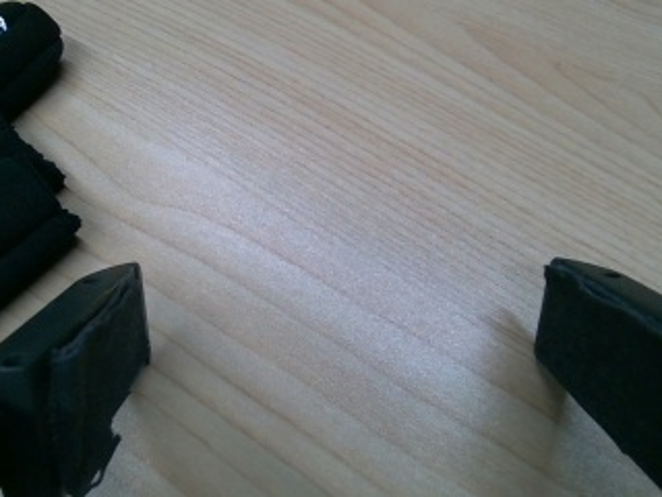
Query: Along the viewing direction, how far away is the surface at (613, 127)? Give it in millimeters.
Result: 138 millimeters
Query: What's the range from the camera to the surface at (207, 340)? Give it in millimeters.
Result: 100 millimeters
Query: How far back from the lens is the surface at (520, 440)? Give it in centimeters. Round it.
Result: 10 centimeters
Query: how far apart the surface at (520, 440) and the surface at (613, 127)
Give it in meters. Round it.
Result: 0.10 meters
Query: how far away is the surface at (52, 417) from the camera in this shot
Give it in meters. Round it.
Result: 0.05 meters
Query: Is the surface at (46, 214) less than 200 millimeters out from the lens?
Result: Yes
